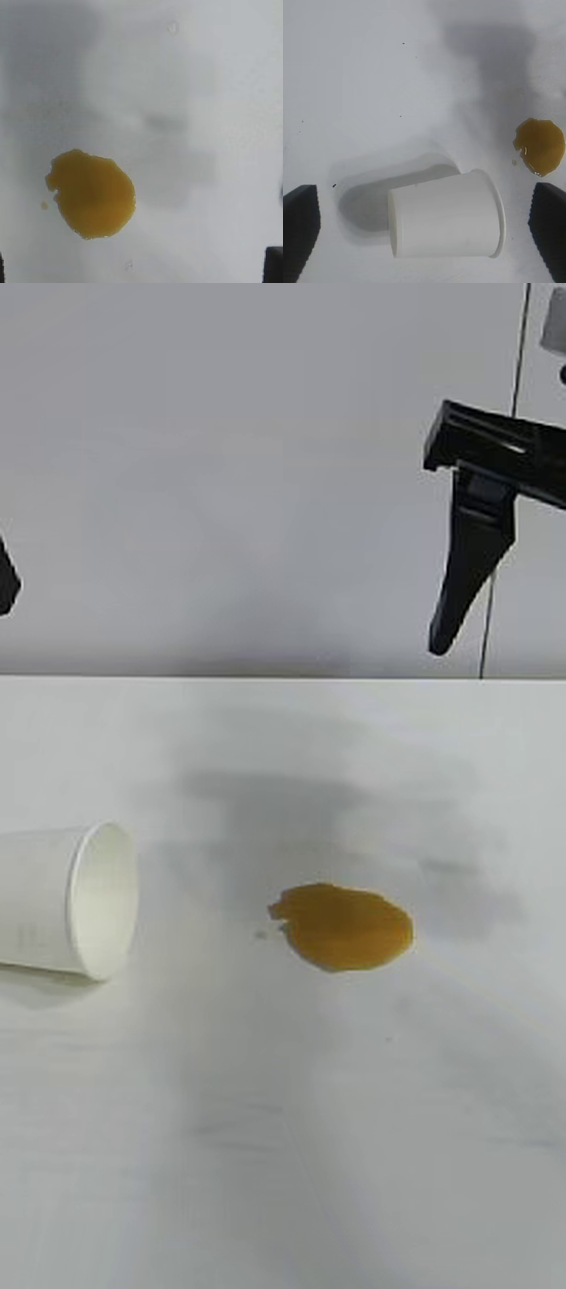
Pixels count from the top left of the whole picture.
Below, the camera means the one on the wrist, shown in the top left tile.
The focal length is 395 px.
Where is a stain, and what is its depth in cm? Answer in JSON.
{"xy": [92, 193], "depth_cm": 25.9}
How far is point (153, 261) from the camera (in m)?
0.254
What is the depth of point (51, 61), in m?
0.263
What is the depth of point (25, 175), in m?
0.276
